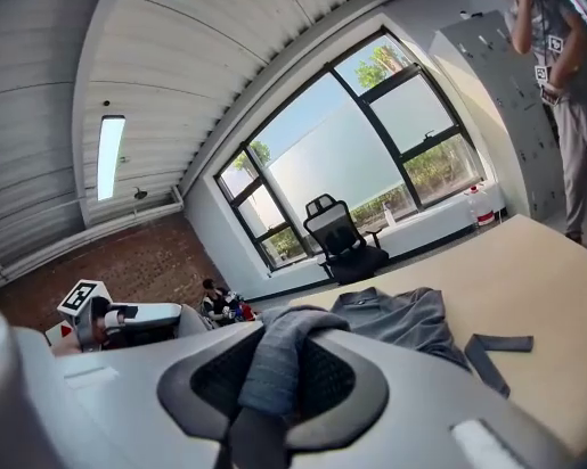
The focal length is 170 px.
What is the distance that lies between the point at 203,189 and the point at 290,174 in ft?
5.262

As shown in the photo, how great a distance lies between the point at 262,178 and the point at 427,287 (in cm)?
251.6

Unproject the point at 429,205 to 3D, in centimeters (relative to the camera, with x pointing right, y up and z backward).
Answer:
(159.6, 34.6, -174.1)

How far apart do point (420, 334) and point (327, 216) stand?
5.205 feet

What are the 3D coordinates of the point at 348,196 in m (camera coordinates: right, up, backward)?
(0.722, 0.502, -2.198)

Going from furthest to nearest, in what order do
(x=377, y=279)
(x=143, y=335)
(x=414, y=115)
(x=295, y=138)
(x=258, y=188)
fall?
(x=258, y=188) → (x=295, y=138) → (x=414, y=115) → (x=377, y=279) → (x=143, y=335)

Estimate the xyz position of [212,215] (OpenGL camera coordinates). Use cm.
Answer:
(-146.4, 35.0, -289.9)

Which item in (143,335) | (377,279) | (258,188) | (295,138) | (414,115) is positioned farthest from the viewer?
(258,188)

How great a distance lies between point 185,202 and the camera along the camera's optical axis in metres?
3.121

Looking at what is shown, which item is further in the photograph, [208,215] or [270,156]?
[208,215]

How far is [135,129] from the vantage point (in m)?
1.242

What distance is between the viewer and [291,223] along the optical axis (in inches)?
102.39

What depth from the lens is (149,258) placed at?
94.79 inches

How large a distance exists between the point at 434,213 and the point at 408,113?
45.35 inches

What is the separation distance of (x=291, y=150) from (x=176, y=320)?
248.7 centimetres

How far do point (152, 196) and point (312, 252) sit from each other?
10.168ft

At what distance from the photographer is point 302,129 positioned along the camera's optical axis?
2116mm

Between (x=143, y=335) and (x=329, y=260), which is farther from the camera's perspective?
(x=329, y=260)

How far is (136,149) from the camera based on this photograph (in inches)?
58.53

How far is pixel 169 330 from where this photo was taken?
0.166 m

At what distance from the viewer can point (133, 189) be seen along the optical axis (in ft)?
6.684

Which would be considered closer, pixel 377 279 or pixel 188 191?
pixel 377 279

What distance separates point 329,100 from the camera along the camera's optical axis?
1.838 metres
